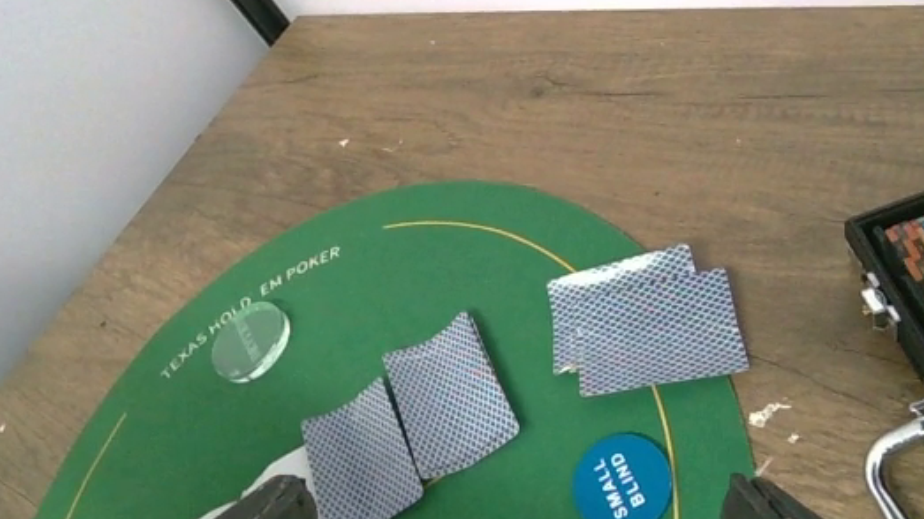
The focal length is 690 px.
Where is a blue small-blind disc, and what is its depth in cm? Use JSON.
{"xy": [622, 484], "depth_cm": 32.9}
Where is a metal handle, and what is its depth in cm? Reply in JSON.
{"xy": [884, 498], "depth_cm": 27.9}
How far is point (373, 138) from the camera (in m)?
0.58
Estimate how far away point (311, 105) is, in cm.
65.2
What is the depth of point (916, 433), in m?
0.28
